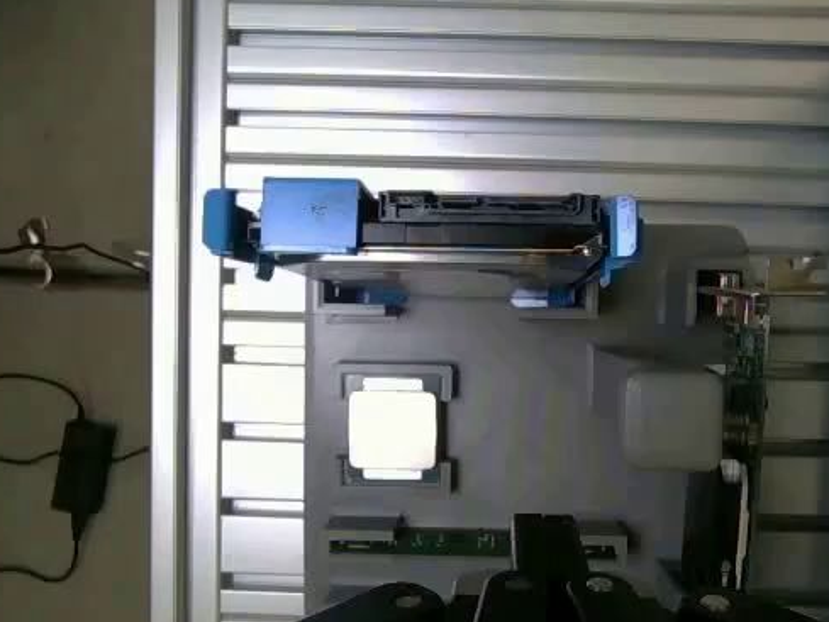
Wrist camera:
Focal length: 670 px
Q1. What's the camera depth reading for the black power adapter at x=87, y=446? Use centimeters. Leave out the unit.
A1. 116.7

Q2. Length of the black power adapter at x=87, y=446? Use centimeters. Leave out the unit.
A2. 20.0

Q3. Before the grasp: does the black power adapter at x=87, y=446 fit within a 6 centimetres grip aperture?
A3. nope

